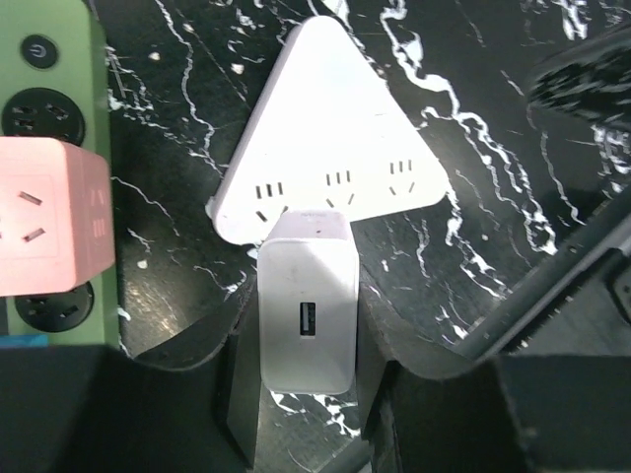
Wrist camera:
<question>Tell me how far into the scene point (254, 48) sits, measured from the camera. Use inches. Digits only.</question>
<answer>9.5</answer>
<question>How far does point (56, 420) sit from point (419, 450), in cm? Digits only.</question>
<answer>5.5</answer>
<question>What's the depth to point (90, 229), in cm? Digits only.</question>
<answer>16.7</answer>
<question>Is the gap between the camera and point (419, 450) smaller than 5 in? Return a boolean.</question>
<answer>True</answer>
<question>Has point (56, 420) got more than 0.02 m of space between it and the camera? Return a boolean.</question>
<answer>True</answer>
